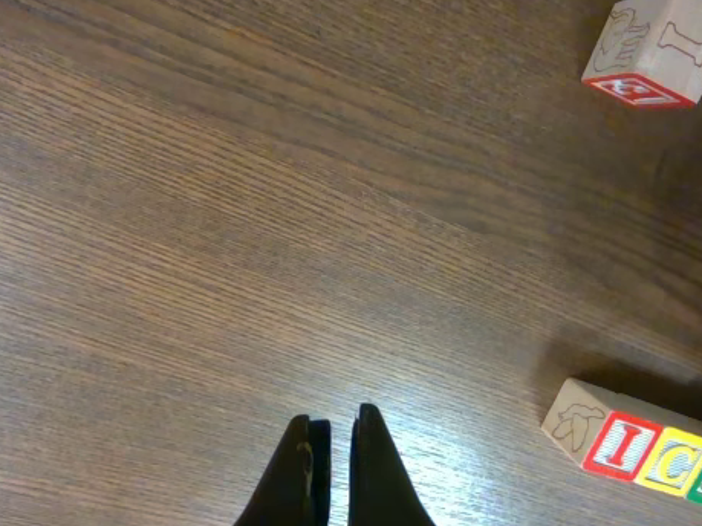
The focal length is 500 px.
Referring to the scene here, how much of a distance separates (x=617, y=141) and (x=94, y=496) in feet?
0.881

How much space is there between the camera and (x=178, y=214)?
18.3 cm

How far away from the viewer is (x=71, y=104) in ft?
0.545

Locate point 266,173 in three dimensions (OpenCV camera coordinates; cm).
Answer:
(-3.2, -3.4, 18.7)

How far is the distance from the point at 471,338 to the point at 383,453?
0.508ft

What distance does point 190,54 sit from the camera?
0.171m

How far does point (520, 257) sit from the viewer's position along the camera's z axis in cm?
21.9

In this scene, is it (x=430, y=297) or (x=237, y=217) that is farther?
(x=430, y=297)

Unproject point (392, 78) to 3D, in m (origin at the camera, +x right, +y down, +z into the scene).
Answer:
(0.015, -0.070, 0.189)

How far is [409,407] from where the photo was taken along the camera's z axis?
0.226 m

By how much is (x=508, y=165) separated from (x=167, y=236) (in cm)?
13.9

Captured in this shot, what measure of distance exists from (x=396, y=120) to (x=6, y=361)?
177 mm

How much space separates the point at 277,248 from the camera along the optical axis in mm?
195

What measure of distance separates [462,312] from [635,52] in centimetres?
11.6

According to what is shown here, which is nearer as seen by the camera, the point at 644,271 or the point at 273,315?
the point at 273,315

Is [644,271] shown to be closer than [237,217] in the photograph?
No

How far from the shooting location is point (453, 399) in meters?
0.230

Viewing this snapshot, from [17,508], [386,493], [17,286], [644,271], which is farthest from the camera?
[644,271]

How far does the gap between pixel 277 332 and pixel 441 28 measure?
134 mm

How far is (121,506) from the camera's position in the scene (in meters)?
0.207

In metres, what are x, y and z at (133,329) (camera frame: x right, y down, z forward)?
(-0.085, 0.026, 0.190)

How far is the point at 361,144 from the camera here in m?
0.192

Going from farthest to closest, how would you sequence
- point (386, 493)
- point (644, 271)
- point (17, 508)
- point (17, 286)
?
point (644, 271)
point (17, 508)
point (17, 286)
point (386, 493)
